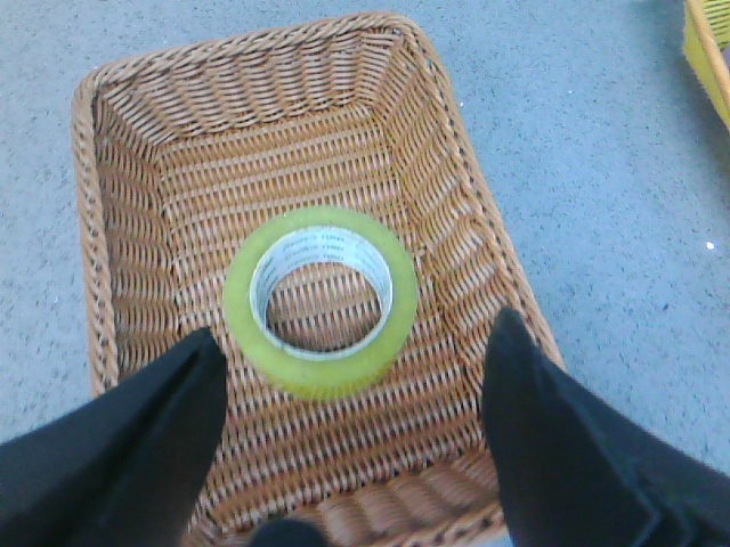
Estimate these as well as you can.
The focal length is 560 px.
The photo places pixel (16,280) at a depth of 15.0 inches.
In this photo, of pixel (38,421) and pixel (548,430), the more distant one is pixel (38,421).
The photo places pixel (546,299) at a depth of 15.3 inches.
